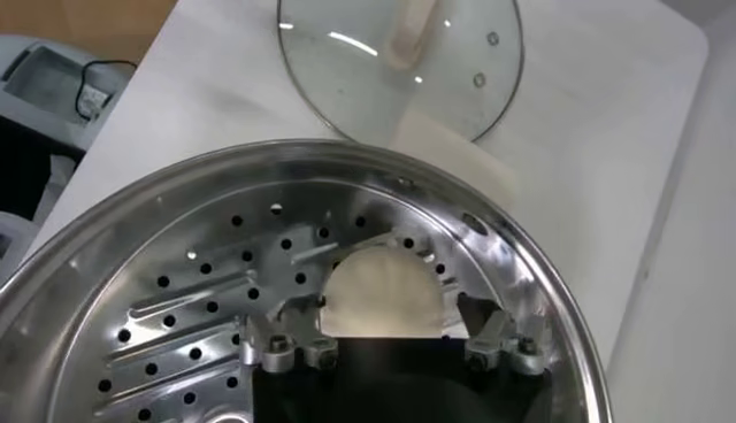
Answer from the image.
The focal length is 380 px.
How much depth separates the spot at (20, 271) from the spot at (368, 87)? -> About 25.7 cm.
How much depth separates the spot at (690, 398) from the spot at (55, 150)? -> About 39.6 cm.
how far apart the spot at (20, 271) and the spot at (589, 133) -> About 52.1 cm.
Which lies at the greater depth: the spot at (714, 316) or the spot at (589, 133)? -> The spot at (589, 133).
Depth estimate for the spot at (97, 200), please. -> About 35.2 cm.
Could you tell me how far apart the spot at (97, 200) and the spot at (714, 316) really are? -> About 60.2 cm.
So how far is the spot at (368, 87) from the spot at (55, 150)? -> About 71.6 cm.
